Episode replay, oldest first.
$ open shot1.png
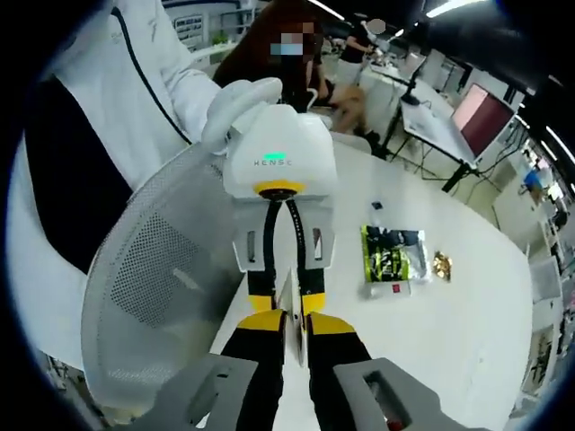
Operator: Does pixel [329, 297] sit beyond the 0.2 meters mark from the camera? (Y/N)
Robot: Y
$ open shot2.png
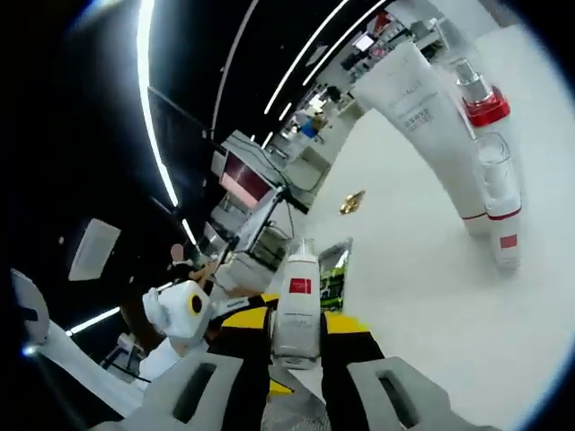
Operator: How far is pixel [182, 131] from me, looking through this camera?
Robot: In this image, the depth of pixel [182, 131] is roughly 0.495 meters.
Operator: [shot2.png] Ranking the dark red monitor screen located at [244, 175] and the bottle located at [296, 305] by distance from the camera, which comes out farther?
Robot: Comparing how far the dark red monitor screen located at [244, 175] and the bottle located at [296, 305] are from the camera, the farther is the dark red monitor screen.
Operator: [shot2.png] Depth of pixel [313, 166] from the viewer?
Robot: The range from the camera to pixel [313, 166] is 3.712 meters.
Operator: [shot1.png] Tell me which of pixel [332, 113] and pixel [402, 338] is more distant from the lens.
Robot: Seen from the camera, of pixel [332, 113] and pixel [402, 338] the further one is pixel [332, 113].
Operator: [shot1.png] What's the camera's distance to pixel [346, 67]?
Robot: The camera is separated from pixel [346, 67] by 1.345 meters.
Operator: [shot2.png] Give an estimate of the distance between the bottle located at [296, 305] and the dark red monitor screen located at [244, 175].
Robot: The bottle located at [296, 305] and the dark red monitor screen located at [244, 175] sit about 0.694 meters from each other.
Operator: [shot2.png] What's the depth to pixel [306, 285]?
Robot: The range from the camera to pixel [306, 285] is 0.107 meters.
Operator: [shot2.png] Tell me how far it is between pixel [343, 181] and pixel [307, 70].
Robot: The segment joining pixel [343, 181] and pixel [307, 70] has a length of 5.118 meters.
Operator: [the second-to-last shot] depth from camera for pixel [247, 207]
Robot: The picture puts pixel [247, 207] at a depth of 0.154 meters.
